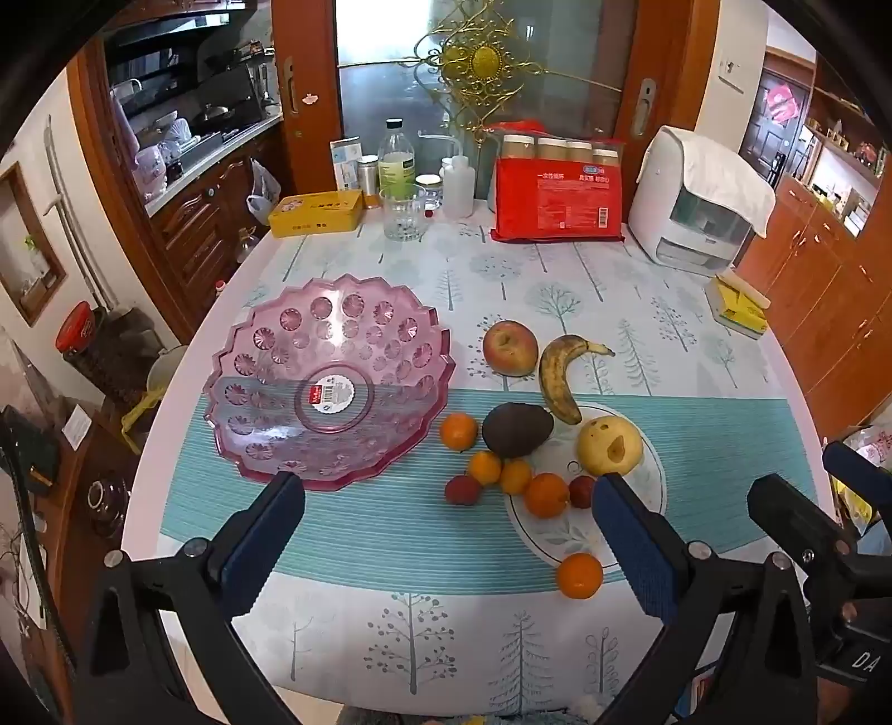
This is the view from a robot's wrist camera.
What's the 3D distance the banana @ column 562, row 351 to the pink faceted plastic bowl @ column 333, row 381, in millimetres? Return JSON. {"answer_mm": 283}
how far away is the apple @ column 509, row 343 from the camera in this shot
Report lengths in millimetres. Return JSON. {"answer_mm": 382}
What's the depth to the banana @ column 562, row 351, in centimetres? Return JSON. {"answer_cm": 40.7}
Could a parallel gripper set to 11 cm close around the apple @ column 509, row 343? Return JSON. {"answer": true}
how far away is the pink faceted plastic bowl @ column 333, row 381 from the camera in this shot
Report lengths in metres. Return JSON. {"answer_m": 0.402}
